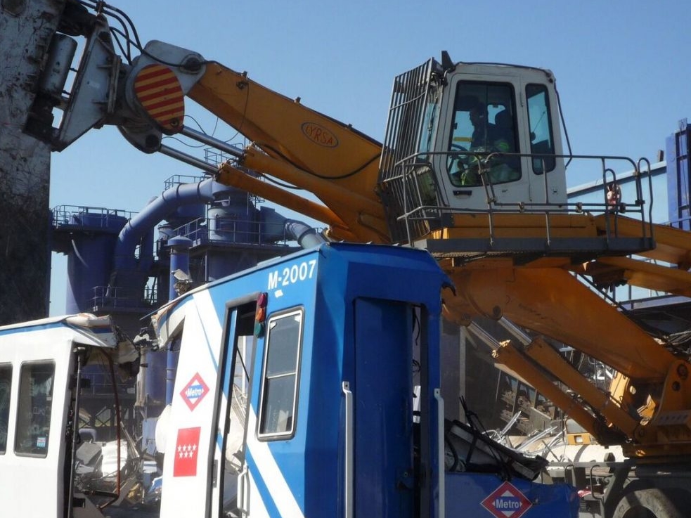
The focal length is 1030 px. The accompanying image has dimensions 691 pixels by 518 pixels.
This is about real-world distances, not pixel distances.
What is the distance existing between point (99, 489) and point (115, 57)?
15.1ft

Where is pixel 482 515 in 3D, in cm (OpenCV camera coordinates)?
(86, 160, 642)

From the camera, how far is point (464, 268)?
417 inches

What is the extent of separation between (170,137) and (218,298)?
14.0 ft

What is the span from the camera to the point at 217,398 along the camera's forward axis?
259 inches

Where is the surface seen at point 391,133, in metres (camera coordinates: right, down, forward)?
(0.50, -1.39, 11.52)

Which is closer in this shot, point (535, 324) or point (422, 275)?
point (422, 275)

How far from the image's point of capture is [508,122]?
1121 centimetres

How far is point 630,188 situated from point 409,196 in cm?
667

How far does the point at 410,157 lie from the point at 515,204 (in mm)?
1206

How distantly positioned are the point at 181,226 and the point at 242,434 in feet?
95.5

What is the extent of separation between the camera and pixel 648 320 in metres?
14.7

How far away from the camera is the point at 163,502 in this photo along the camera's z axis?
6.94 metres

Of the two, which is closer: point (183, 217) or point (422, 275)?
point (422, 275)

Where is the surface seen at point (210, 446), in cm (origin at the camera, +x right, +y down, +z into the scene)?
(-87, 120, 652)

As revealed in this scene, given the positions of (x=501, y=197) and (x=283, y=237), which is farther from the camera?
(x=283, y=237)

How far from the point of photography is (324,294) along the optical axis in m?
6.14

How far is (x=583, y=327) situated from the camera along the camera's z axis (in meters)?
11.6

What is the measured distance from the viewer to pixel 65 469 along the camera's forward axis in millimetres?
8012

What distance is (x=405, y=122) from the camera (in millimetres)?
11341

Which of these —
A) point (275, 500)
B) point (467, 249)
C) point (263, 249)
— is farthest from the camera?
point (263, 249)

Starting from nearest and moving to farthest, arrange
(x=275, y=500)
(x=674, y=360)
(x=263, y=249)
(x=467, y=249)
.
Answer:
1. (x=275, y=500)
2. (x=467, y=249)
3. (x=674, y=360)
4. (x=263, y=249)

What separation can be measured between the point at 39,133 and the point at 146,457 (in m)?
3.70
